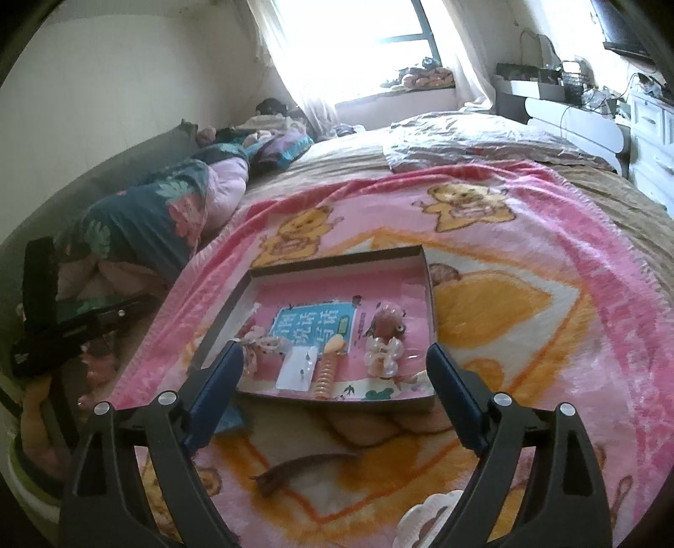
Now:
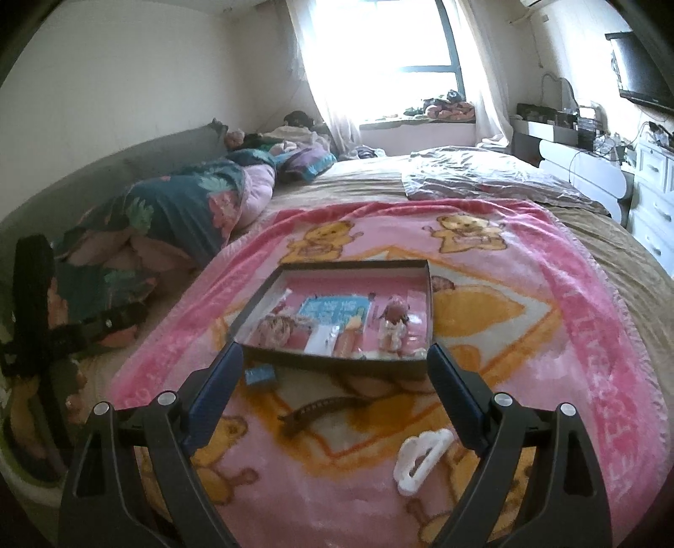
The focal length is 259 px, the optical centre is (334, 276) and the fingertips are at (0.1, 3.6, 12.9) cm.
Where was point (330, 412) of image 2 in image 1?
[312, 467]
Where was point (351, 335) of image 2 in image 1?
[333, 359]
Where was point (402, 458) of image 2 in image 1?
[403, 532]
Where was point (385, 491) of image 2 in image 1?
out of view
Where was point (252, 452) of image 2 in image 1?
[229, 513]
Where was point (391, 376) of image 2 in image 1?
[388, 412]
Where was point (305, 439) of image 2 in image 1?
[285, 500]
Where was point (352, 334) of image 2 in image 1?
[334, 358]
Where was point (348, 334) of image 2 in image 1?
[328, 359]
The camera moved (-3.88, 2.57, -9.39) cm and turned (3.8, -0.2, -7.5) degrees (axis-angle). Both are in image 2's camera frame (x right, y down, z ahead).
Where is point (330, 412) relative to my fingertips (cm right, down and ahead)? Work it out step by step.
Same point in image 1: (312, 467)
Lens distortion: too large to triangulate
Estimated depth ≈ 27.6 cm
Right of the camera ≈ -0.5 cm
Down from the camera ≈ 16.0 cm
Offset = (right, down, depth) − fingertips = (-0.5, 16.0, 27.6) − (0.1, 3.6, 12.9) = (-0.6, 12.4, 14.7) cm
Between the fingers? no
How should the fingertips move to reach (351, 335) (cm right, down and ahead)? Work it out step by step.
Same point in image 1: (333, 359)
Lens distortion: small
Without the rotation = (333, 359) rotated by (-3.8, 0.2, 7.5) degrees = (322, 378)
Shift in y = 378 − 335 = 43 px
Pixels from centre = 378 − 276 = 102 px
Depth = (focal length × move down − pixels from centre × move ahead) ÷ shift = (259 × 2.57 − 102 × (-9.39)) ÷ 43 = (665.63 − (-957.78)) ÷ 43 = 1623.41 ÷ 43 = 37.8 cm
Right of the camera = (x − centre x) × depth ÷ focal length = (351 − 334) × 37.8 ÷ 259 = 2.5 cm
Down from the camera = (y − centre y) × depth ÷ focal length = (335 − 276) × 37.8 ÷ 259 = 8.6 cm
Offset = (right, down, depth) − fingertips = (2.5, 8.6, 37.8) − (0.1, 3.6, 12.9) = (2.4, 5.0, 24.9) cm
Between the fingers? no
